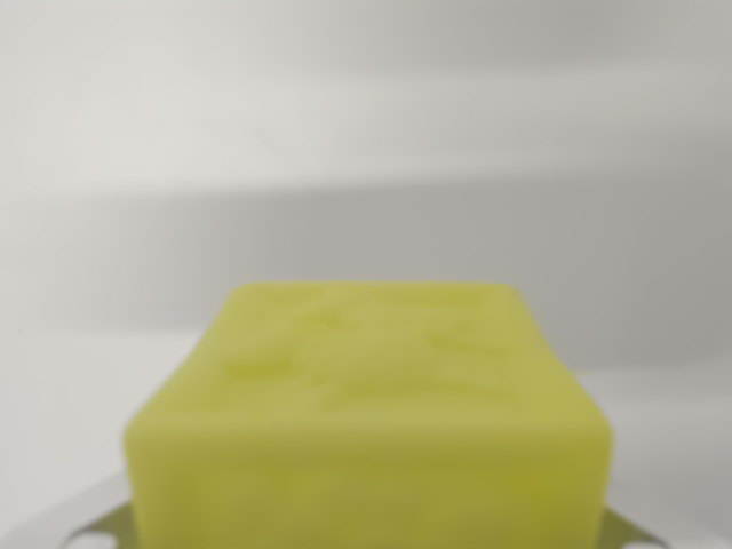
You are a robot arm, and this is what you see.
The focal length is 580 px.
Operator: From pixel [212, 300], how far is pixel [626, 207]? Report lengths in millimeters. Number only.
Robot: 123
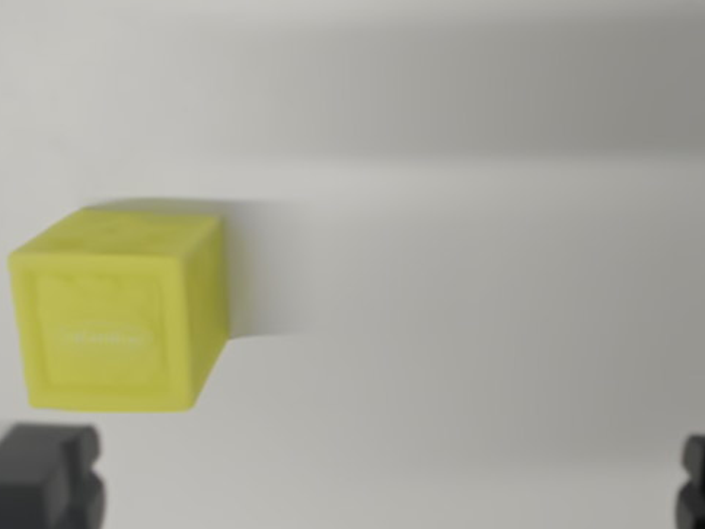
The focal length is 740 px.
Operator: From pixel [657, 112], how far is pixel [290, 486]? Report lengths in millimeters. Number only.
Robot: 212
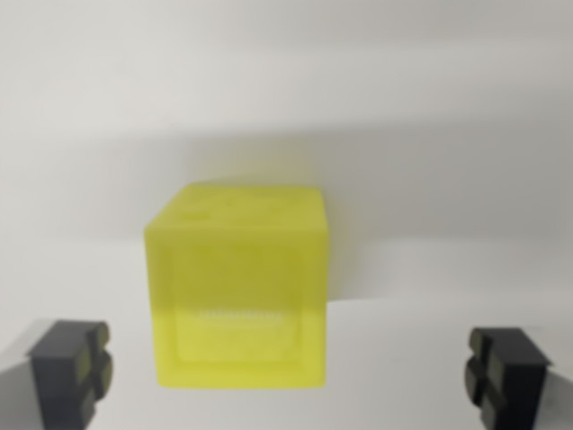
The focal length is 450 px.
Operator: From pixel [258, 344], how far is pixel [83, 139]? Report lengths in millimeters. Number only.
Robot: 106
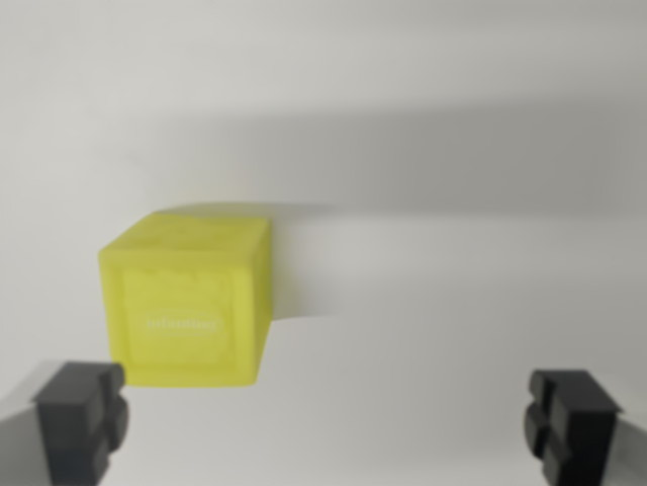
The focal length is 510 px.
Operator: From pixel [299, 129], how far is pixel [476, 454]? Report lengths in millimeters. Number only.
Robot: 190
